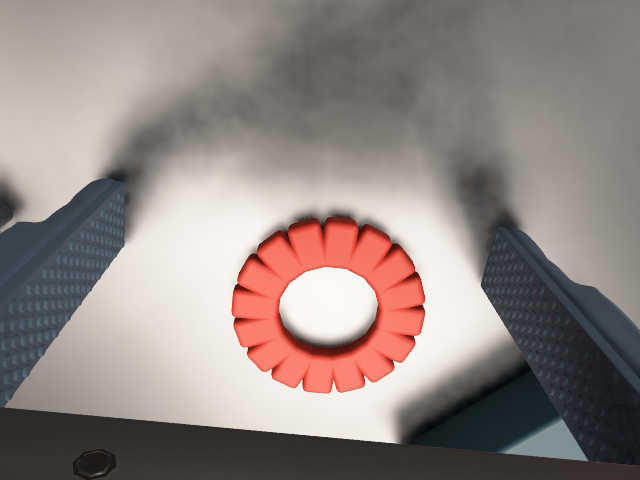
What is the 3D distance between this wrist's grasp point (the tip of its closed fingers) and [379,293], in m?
0.032

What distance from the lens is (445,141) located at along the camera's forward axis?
197 millimetres

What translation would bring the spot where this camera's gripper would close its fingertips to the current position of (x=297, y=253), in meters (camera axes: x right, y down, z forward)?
(-0.004, 0.006, -0.006)

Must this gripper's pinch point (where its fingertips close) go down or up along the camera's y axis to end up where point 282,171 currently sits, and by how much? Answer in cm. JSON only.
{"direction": "up", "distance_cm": 2.2}

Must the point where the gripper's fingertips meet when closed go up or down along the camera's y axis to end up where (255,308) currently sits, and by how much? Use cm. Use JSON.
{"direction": "down", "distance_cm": 2.6}

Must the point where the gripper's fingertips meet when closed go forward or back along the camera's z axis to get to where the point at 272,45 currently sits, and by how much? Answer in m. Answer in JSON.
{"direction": "back", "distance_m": 0.024}

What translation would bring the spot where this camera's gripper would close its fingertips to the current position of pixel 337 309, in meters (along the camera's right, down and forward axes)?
(0.010, 0.027, 0.012)

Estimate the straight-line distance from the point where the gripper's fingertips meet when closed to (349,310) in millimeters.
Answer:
34

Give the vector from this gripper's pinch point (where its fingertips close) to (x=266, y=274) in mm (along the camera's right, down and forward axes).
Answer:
(-15, 14, -3)

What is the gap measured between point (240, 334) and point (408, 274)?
6.4 centimetres

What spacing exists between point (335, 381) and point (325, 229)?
0.062 metres

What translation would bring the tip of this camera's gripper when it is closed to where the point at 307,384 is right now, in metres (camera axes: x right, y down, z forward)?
(-0.001, 0.056, 0.015)

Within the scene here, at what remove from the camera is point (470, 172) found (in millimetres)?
201

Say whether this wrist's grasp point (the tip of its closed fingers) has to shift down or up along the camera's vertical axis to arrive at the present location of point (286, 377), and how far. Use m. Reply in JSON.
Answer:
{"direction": "down", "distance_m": 0.053}

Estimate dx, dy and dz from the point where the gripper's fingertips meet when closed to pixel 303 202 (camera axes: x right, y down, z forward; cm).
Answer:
(-0.2, -1.1, -0.4)

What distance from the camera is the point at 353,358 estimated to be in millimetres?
219

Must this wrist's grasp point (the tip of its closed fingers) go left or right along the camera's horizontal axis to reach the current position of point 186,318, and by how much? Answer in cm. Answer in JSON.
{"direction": "left", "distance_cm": 4.6}

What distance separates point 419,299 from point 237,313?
0.214ft

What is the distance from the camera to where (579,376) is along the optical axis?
0.142 m

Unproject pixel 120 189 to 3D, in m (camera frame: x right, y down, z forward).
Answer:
(-0.066, -0.017, 0.194)
